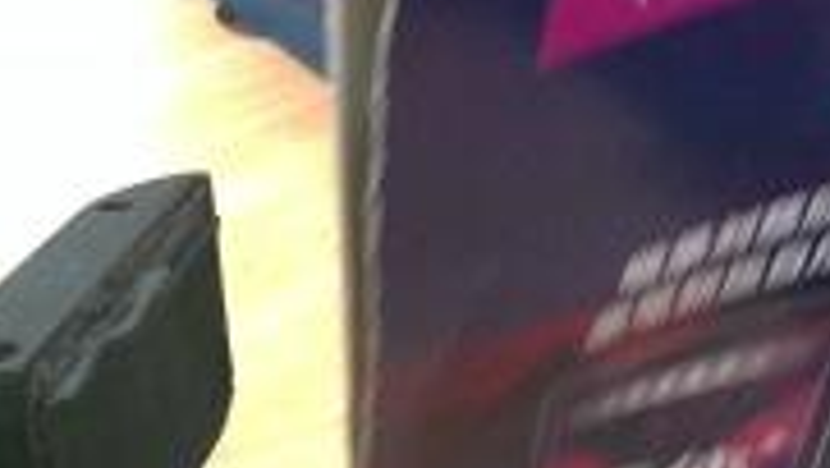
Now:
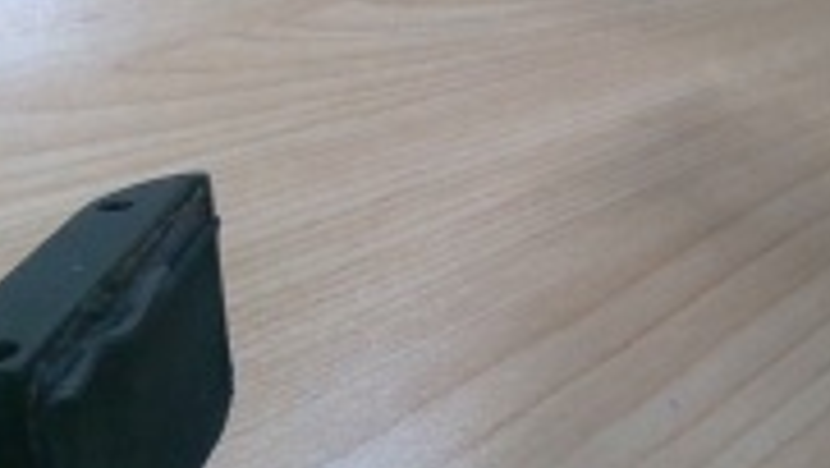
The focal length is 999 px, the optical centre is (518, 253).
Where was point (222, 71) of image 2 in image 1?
out of view
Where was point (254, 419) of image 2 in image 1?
out of view
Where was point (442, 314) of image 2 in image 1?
out of view
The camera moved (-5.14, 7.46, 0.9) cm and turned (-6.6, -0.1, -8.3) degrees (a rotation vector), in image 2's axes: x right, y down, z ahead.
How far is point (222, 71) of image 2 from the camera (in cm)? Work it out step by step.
Same point in image 1: out of view, so can't triangulate
Depth by eye ≈ 22.2 cm
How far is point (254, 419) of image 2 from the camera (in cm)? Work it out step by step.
Same point in image 1: out of view, so can't triangulate
Depth by eye ≈ 16.9 cm
